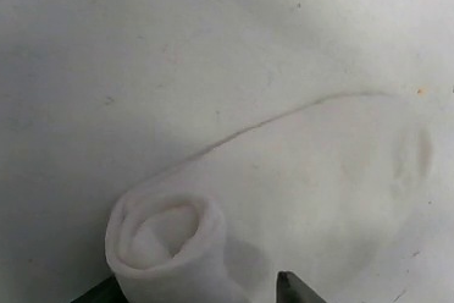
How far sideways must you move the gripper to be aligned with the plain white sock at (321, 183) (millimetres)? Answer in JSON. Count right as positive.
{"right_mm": 41}
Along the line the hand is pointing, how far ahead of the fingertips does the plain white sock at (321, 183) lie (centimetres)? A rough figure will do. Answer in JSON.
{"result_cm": 4}
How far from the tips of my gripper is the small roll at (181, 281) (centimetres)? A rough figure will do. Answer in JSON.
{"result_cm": 3}
